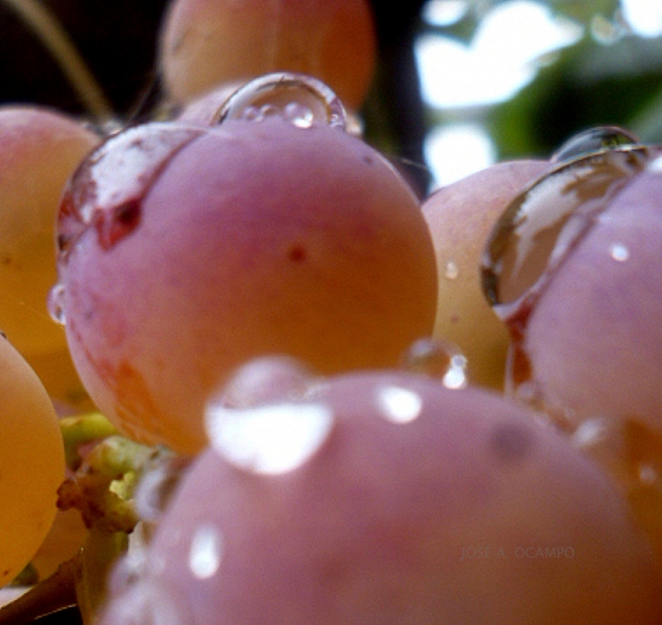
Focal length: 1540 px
A grasp on the grape at pixel x=234, y=264 requires a jaw opening of about 18 millimetres.
A straight line from the pale yellow grape at pixel x=462, y=261 to the grape at pixel x=234, y=264 would be 20 millimetres long.
